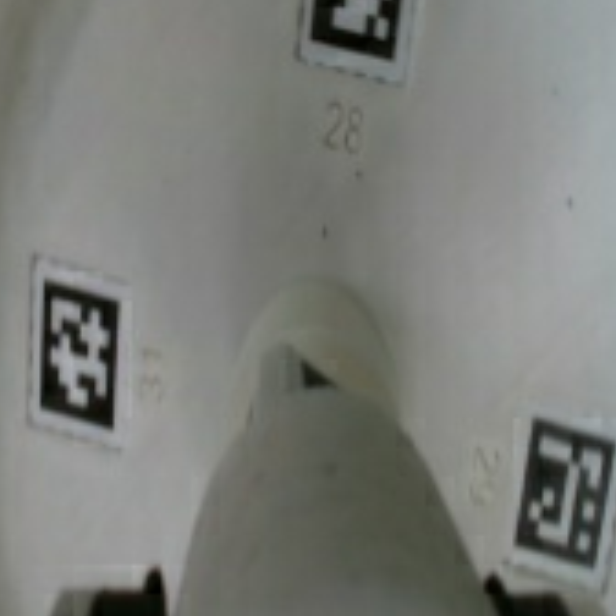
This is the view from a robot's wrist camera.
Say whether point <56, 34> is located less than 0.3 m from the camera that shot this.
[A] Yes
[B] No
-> [A]
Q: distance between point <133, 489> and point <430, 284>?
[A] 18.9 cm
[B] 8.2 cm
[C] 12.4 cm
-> [B]
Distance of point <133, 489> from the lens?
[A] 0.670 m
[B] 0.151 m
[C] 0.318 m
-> [B]
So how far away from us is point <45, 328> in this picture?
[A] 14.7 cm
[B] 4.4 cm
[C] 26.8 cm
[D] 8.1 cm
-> [A]
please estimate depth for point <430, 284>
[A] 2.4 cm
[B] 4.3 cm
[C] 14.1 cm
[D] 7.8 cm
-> [C]
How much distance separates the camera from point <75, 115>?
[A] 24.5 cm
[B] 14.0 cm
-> [B]
